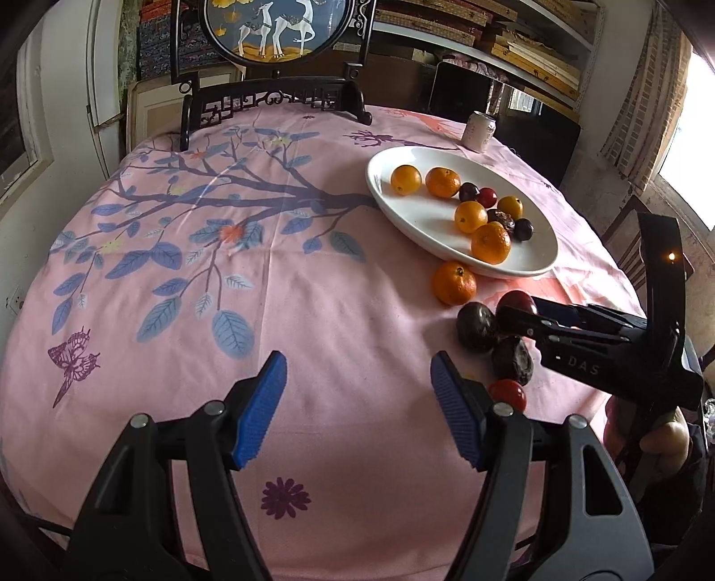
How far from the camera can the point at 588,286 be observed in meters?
0.281

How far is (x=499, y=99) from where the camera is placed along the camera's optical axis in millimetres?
2009

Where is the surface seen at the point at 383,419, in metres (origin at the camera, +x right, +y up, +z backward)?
(0.016, -0.084, -0.155)

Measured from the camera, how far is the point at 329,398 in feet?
0.522

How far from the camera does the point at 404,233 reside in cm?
24.6

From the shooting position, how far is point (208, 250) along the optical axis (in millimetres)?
220

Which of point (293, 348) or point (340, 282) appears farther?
point (340, 282)

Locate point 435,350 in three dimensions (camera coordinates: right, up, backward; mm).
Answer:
(57, -49, -193)

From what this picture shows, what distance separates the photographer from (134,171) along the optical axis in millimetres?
295

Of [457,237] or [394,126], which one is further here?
[394,126]

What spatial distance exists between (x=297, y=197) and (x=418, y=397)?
235 mm

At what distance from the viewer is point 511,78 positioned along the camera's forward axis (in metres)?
1.025

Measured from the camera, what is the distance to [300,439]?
0.138 meters

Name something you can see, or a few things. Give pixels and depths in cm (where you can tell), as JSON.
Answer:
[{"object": "dark stand", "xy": [277, 98], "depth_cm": 45.1}, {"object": "red cherry tomato", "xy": [507, 393], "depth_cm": 15.4}, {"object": "chair", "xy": [634, 250]}]

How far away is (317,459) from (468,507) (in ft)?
0.326

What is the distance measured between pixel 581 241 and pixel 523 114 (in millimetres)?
2357

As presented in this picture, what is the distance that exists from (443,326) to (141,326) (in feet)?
0.781

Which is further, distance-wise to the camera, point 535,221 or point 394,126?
point 394,126
